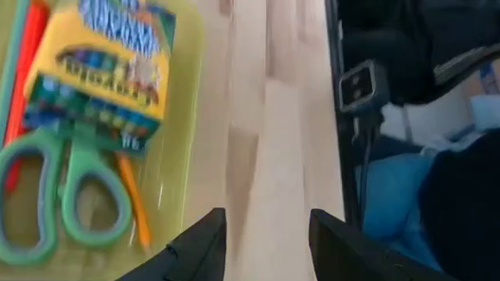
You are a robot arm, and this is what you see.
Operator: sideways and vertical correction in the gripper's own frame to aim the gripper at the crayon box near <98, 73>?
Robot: 99 mm left, 48 mm up
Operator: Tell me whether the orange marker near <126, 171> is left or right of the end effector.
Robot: Left
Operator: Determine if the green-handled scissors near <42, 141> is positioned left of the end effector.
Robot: Yes
